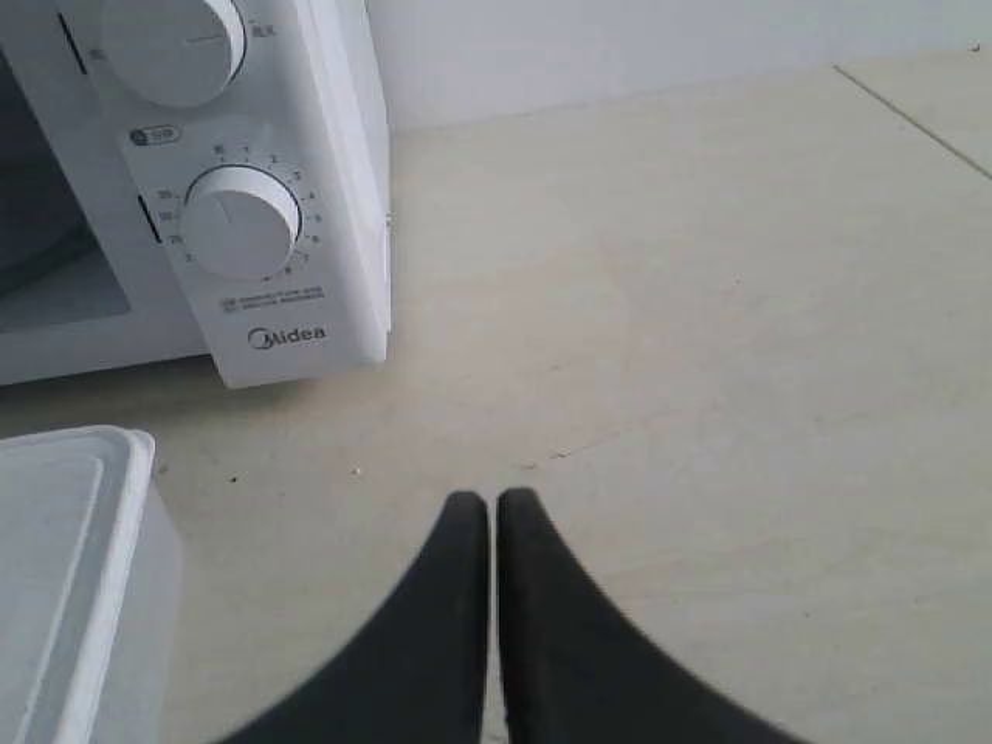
Question: How much more must the gripper move forward for its fingers to be level with the white plastic container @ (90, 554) (cm)?
Answer: about 12.5 centimetres

Question: Gripper needs to face the white plastic container. What's the shift across and up/down (cm)?
Answer: left by 13.8 centimetres and down by 9.1 centimetres

